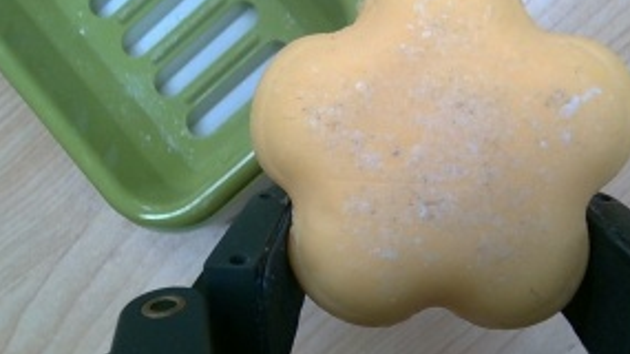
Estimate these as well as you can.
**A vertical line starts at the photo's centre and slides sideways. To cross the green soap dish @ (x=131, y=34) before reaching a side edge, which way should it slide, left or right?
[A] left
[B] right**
A

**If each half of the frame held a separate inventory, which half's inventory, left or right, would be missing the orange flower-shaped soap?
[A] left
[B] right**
A

